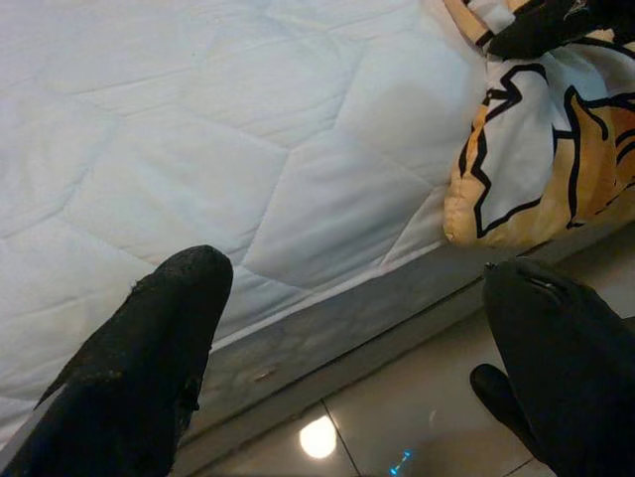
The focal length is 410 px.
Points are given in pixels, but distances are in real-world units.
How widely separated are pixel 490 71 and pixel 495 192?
86 millimetres

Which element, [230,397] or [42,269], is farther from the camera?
[230,397]

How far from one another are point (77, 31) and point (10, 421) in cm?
28.7

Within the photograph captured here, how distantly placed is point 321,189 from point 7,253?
7.79 inches

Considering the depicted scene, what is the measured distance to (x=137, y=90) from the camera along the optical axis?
28.3cm

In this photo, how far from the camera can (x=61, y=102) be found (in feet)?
0.933

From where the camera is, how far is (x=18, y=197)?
0.835 feet

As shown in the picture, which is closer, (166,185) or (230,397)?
(166,185)

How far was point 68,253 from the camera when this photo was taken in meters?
0.244

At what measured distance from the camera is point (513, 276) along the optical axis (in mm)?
87

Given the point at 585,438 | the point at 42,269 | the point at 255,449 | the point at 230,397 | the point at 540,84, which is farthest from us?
the point at 255,449

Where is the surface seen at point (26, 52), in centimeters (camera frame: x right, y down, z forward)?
(-23.2, -14.9, 31.1)

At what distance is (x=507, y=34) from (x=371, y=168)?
0.131m

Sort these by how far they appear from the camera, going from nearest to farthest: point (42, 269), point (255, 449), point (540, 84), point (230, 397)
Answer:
point (42, 269) < point (540, 84) < point (230, 397) < point (255, 449)

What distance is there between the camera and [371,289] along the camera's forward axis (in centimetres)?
33.7

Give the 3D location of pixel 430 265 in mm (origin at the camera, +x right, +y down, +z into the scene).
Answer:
(96, 21, 355)

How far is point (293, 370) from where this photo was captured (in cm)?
42.4

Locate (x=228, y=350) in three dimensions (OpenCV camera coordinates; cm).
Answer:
(-6.9, 8.1, 29.8)

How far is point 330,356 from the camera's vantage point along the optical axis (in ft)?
1.490

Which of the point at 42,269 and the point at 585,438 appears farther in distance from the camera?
the point at 42,269

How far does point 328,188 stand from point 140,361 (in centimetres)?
21.3

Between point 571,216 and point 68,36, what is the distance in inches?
16.94

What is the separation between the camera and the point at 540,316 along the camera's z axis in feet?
0.258
